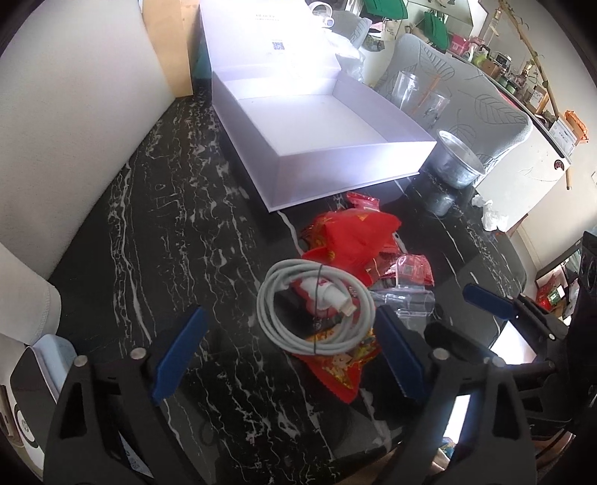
How far into the scene is the point at (187,250), counting from the camera in millimetres? Roughly 165 millimetres
How far into the scene is the point at (368,117), counting from the camera in millimetres? Roughly 313 millimetres
How far into the scene is the point at (271,363), counting from the camera in millimetres? Roughly 134 millimetres
How far into the scene is the point at (236,137), counting from the camera in millimetres? Roughly 222 millimetres
